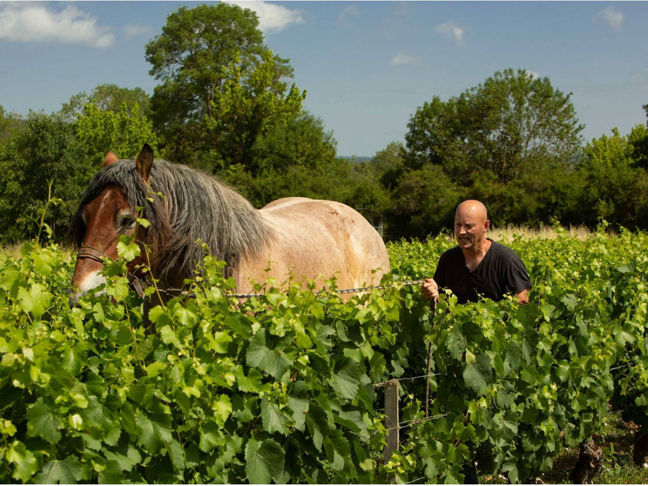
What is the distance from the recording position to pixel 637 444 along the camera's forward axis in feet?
17.8

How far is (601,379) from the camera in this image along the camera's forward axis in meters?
4.40

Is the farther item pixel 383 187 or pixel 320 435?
pixel 383 187

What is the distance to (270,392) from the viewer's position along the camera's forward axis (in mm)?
2424

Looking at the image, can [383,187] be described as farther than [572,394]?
Yes

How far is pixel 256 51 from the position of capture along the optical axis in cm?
4497

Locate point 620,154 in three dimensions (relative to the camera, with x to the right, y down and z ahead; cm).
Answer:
(3075, -923, 5876)

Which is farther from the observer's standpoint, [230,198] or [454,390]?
[230,198]

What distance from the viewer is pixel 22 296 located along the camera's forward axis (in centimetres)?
183

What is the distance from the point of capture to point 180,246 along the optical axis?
377 cm

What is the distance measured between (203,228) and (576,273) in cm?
297

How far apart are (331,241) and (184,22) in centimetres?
4354

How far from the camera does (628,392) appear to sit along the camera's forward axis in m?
5.25

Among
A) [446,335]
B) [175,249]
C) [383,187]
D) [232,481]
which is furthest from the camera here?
[383,187]

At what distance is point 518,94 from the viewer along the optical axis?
44.8 metres

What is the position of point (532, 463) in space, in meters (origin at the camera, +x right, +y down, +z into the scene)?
(1.55, 1.64, 4.19)

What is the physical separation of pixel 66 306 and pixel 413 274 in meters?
5.51

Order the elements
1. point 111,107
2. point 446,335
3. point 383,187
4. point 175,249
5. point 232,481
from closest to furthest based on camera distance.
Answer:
1. point 232,481
2. point 446,335
3. point 175,249
4. point 383,187
5. point 111,107

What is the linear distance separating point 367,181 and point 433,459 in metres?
43.0

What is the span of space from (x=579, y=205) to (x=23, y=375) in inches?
1259

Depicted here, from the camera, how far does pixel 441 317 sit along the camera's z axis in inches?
124

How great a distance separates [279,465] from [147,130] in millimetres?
42602

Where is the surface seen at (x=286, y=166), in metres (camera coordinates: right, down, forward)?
(-2.90, -5.97, 43.28)
